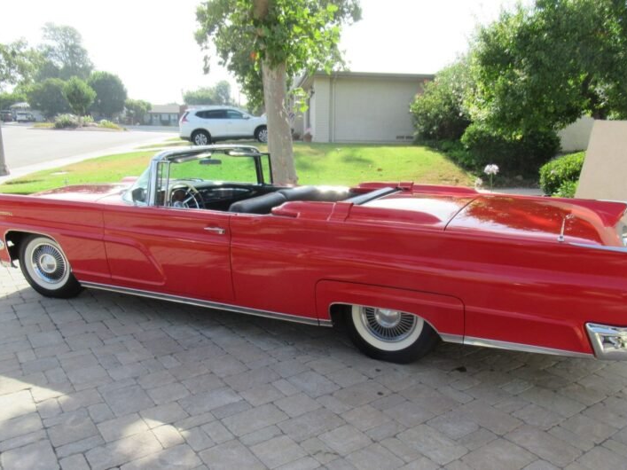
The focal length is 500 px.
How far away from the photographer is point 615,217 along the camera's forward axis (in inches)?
137

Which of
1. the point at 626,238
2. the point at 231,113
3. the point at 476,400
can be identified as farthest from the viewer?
the point at 231,113

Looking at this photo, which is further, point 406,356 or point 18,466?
point 406,356

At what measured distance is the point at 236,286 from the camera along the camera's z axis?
12.1ft

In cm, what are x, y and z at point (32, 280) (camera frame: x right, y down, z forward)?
(-265, 43, 476)

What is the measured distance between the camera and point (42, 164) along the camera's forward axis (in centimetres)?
1776

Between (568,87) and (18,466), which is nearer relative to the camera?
(18,466)

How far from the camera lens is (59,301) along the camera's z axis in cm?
469

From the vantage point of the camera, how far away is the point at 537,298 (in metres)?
2.71

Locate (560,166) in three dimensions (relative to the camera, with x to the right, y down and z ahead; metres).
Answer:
(4.66, -1.30, 9.33)

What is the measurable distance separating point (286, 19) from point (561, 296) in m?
5.61

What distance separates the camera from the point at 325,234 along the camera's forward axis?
130 inches

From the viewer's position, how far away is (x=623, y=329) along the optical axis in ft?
8.40

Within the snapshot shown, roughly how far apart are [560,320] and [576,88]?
20.2 feet

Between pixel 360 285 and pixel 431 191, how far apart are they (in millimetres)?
1564

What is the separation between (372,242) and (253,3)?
16.5ft

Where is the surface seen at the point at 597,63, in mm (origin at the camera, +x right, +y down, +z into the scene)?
(4038, -2442, 7019)

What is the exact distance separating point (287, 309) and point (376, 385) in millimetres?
816

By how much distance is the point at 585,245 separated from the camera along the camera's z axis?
8.62ft

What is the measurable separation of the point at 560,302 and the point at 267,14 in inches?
226

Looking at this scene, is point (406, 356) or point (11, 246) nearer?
point (406, 356)

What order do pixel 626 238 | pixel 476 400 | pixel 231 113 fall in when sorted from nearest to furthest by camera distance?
pixel 476 400
pixel 626 238
pixel 231 113

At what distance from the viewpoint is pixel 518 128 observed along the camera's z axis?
841cm
